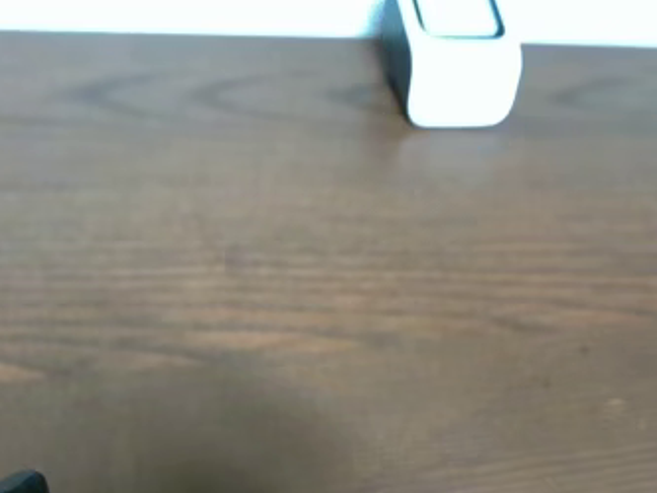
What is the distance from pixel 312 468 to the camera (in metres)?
0.29

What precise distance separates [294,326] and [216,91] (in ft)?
0.76

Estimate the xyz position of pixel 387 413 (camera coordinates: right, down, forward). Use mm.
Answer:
(30, 84, 318)

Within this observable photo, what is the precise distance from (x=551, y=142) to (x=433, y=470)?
31.1 centimetres

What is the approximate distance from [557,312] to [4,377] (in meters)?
0.30

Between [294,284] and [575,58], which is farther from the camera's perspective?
[575,58]

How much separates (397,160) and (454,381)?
188mm

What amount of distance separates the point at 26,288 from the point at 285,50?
1.021 feet

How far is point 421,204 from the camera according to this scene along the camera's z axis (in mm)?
436

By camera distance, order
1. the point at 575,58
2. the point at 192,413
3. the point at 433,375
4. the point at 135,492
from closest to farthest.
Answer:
the point at 135,492 → the point at 192,413 → the point at 433,375 → the point at 575,58

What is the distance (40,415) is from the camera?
29.7cm

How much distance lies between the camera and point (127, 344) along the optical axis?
32.9 cm

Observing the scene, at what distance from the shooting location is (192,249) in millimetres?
382

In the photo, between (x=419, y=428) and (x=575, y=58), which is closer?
(x=419, y=428)

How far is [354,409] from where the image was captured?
318mm

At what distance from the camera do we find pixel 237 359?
330 millimetres

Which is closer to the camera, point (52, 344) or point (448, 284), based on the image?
point (52, 344)

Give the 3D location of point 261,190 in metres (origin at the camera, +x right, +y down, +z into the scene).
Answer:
(-0.044, -0.036, 0.426)

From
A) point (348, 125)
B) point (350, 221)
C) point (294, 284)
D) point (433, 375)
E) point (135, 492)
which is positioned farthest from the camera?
point (348, 125)

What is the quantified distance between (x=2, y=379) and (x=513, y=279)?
0.29 metres

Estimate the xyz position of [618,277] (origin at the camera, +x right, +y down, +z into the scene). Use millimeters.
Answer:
(189, 20, 409)

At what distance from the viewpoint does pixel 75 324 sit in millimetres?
335

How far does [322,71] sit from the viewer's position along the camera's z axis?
54.1 centimetres
